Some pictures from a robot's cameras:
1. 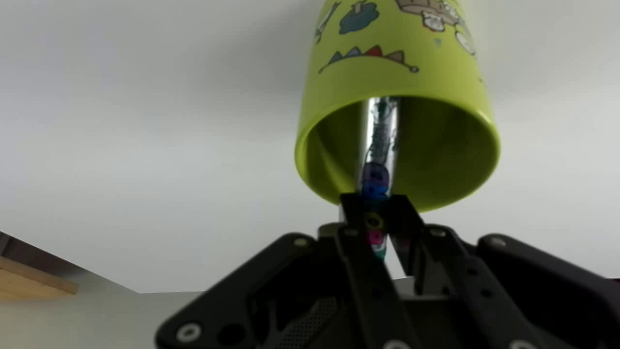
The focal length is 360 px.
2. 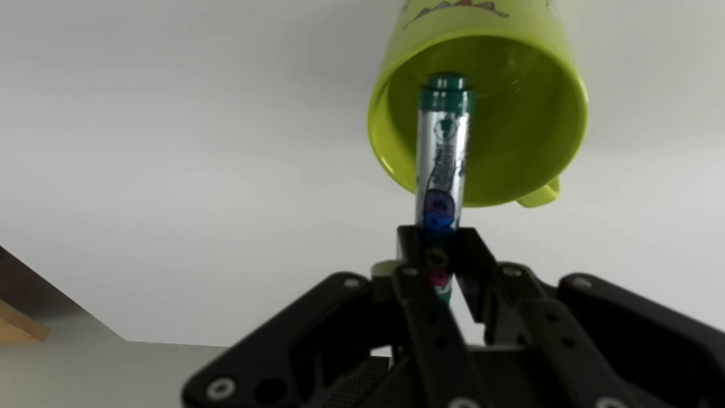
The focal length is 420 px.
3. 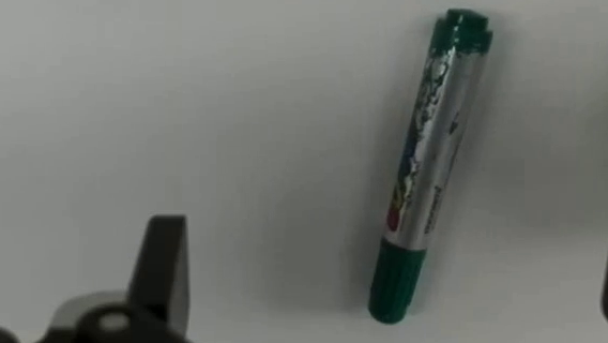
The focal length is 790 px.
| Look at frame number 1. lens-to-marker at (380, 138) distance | 15 cm |
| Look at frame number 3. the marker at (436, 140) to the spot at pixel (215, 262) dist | 10 cm |
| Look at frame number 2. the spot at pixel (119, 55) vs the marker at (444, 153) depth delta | 14 cm |
